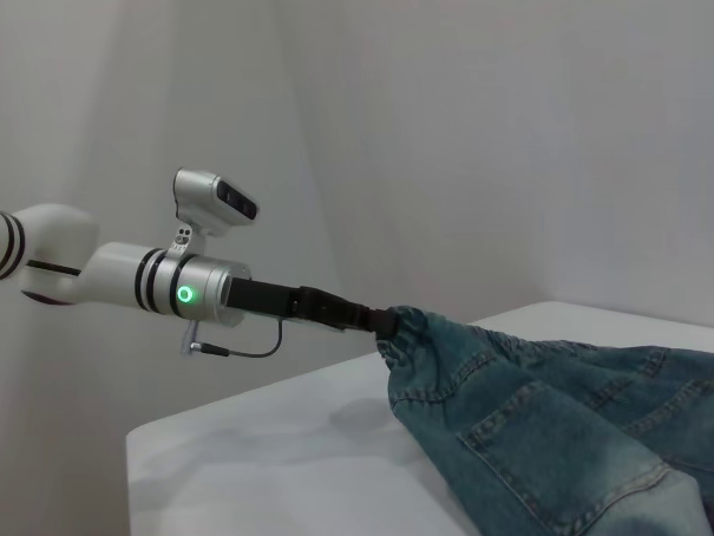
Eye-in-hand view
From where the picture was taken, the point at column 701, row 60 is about 63.3 cm away.
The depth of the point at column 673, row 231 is 71.7 cm.
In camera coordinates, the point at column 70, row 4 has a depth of 106.3 cm.
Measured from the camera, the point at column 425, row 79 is 101.0 cm away.
